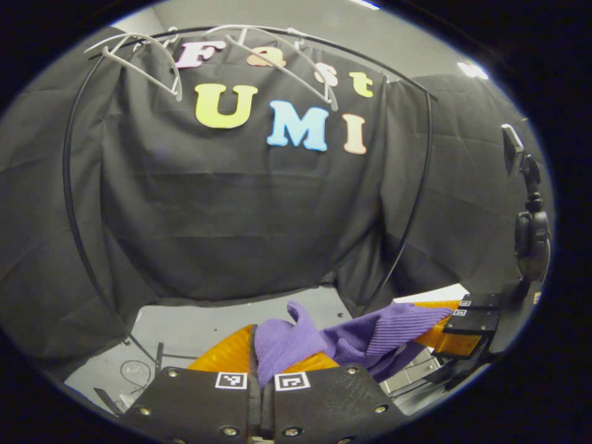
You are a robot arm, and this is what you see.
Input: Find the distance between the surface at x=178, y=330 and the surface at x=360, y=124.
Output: approximately 174.5cm
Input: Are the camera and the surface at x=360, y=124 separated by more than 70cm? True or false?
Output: true
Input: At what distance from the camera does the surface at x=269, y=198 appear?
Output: approximately 102.5cm
